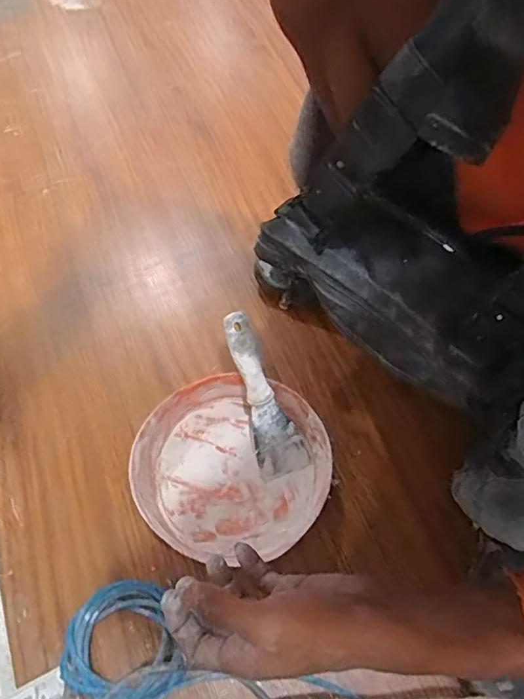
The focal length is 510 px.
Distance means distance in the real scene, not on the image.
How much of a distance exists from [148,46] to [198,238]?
1.690ft

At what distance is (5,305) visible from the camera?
69.1 centimetres

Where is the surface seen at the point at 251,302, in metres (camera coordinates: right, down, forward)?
(-0.014, -0.065, 0.712)

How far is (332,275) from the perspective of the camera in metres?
0.368

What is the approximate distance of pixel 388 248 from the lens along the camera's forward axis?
1.185ft

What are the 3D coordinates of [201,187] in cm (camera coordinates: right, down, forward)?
(-9.6, -25.7, 81.7)

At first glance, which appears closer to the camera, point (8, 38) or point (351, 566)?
point (351, 566)

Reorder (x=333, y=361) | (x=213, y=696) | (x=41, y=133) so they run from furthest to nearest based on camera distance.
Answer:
1. (x=41, y=133)
2. (x=333, y=361)
3. (x=213, y=696)

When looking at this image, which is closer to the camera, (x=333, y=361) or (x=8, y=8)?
(x=333, y=361)

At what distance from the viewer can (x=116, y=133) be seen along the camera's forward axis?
88.1 centimetres

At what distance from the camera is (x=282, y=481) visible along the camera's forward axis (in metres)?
0.587

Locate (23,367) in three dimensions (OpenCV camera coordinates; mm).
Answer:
(-302, 23, 648)

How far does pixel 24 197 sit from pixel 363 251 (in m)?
0.633

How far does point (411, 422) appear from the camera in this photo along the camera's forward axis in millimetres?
663

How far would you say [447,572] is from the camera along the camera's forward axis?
1.697ft

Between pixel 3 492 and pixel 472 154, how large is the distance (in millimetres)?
566

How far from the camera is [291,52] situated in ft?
3.259

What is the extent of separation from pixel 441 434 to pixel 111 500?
411 mm

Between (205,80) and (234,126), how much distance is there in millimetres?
130

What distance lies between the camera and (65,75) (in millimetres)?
956

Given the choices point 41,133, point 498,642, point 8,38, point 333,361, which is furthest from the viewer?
point 8,38

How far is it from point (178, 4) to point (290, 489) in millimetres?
1040

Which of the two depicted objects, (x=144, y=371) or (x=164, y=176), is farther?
(x=164, y=176)
